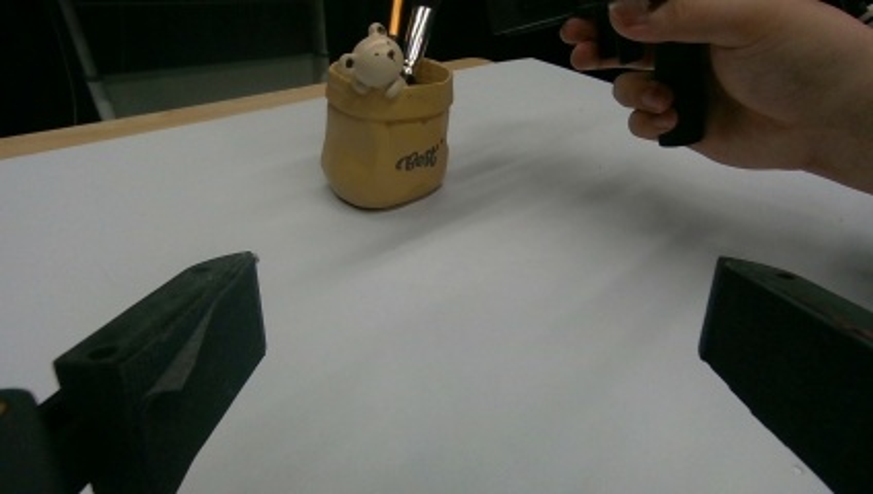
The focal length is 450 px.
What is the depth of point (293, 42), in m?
1.649
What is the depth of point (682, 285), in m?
0.248
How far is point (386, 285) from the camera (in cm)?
23.0
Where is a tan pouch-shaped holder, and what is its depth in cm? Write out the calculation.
Pixel: (386, 145)
Endpoints: (326, 133), (445, 133)
Size in pixels = 445 - 326 = 119 px
Actual size ≈ 7.4 cm
Depth = focal length · actual size / size in pixels = 450 · 7.4 / 119 = 28.0 cm
